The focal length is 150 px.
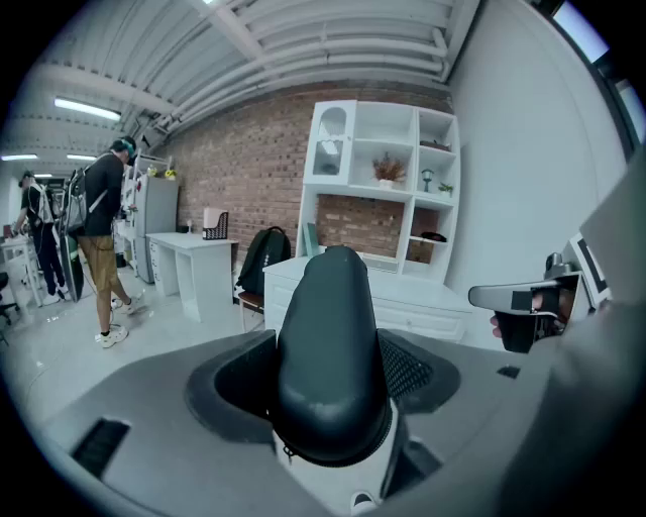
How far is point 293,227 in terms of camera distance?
4.438 feet

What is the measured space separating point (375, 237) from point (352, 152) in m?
0.66

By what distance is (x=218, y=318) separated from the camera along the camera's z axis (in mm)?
1328

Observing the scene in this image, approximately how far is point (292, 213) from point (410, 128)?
1.18 m

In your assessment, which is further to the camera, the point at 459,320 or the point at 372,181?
the point at 372,181

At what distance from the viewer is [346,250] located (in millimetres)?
130

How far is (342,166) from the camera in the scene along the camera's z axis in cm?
85.9

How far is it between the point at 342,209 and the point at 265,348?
1.24 metres

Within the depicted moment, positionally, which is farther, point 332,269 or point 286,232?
point 286,232

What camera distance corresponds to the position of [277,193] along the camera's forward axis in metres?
1.34

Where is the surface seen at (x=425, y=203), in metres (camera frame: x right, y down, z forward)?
(0.652, -0.350, 0.859)

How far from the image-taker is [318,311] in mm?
91

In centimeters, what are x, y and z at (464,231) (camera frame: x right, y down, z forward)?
(97.7, -17.8, 84.1)

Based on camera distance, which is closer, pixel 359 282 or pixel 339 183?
pixel 359 282

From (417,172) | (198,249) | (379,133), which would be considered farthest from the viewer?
(198,249)

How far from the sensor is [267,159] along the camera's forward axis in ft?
4.26

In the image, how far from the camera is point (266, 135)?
4.121 ft

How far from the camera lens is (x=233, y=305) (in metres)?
1.61

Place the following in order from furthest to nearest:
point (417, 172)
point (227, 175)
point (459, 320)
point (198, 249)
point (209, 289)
point (227, 175), point (209, 289), point (198, 249), point (417, 172), point (459, 320)

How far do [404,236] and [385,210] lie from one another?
0.33 m

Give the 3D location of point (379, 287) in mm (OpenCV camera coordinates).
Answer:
(252, 141, 685)

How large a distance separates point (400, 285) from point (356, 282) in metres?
0.74

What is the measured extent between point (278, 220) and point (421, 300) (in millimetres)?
1287
